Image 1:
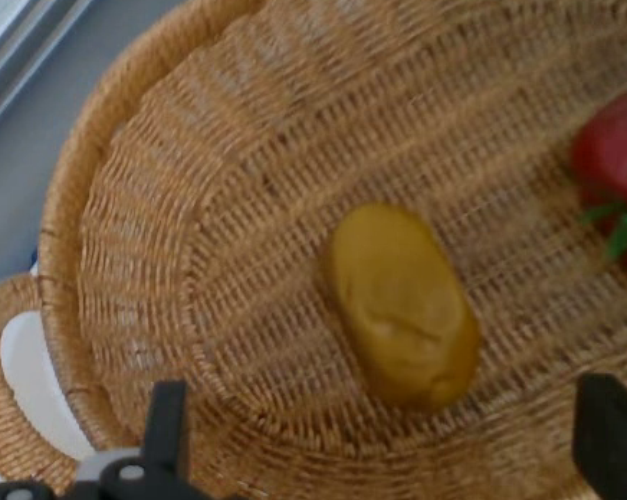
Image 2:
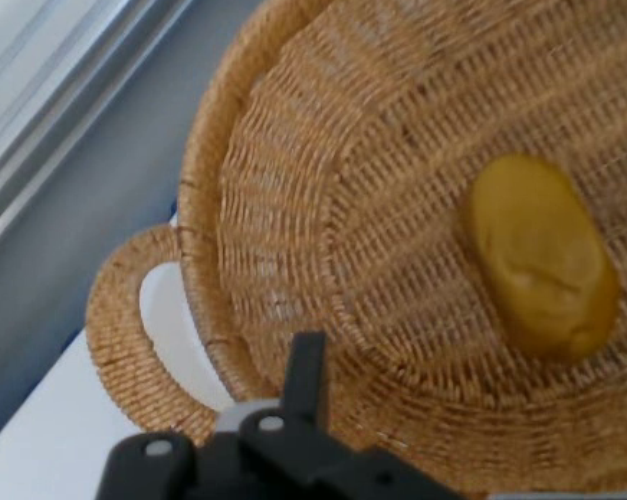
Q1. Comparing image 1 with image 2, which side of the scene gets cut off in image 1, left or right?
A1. left

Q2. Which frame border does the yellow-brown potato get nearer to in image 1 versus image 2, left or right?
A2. left

